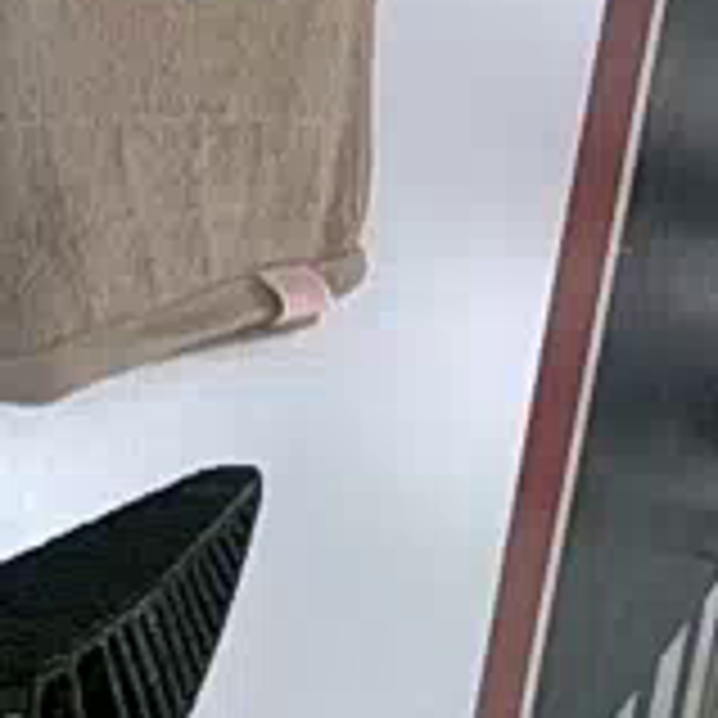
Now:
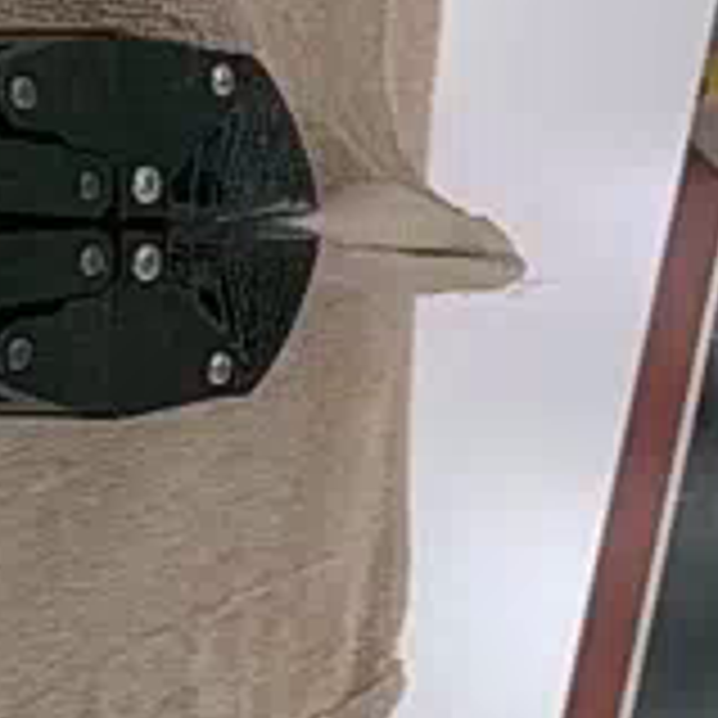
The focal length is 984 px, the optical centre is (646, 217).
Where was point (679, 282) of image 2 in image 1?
[615, 44]
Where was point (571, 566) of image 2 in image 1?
[544, 221]
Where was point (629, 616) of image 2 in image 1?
[577, 359]
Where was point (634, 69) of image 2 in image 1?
out of view
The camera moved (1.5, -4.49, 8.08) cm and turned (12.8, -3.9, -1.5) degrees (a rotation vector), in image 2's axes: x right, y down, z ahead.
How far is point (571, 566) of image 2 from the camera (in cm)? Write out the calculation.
In image 1: (544, 221)
Lens distortion: small
Corrected for the turn = (544, 221) rotated by (-12.8, 3.9, 1.5) degrees = (607, 442)
Disparity in y = 442 - 566 = -124 px
Pixels from centre = 442 - 217 = 225 px
Depth = (focal length · move down - pixels from centre · move ahead) / disparity = (984 · (-4.49) - 225 · 8.08) / (-124) = (-4418.16 - 1818) / (-124) = -6236.16 / (-124) = 50.3 cm
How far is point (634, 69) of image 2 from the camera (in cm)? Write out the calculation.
In image 1: out of view, so can't triangulate
Depth ≈ 49.2 cm
